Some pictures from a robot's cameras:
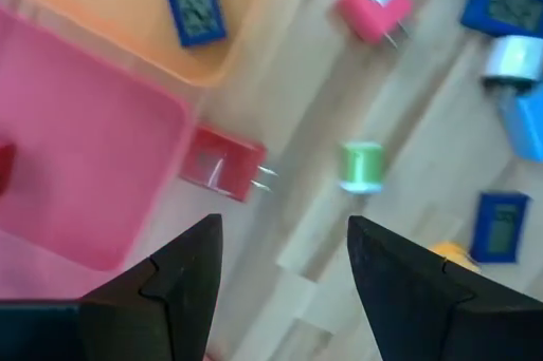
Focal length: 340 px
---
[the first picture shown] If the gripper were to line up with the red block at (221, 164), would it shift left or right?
left
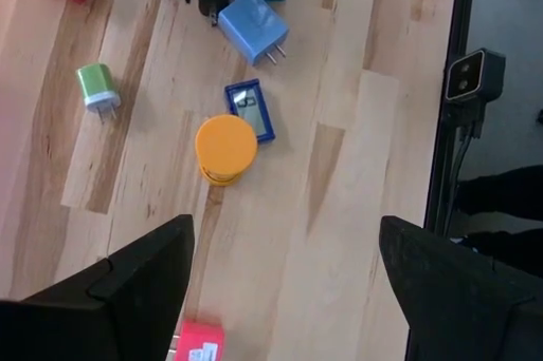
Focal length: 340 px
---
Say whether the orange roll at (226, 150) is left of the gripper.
yes
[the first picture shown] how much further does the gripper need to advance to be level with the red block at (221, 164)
14.8cm
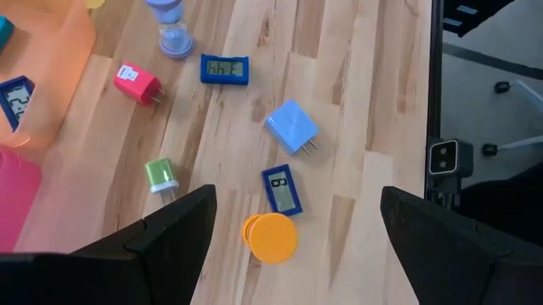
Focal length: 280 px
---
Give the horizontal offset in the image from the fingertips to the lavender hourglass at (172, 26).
12.7cm to the left
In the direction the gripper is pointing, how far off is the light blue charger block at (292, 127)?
23.7cm
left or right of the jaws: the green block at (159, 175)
left
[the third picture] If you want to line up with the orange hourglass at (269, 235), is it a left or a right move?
left
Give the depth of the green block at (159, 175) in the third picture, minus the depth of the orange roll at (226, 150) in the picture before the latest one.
6.1cm
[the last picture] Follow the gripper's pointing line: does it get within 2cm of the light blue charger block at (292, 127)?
no
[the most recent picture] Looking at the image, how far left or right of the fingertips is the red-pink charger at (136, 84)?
16.8cm to the left
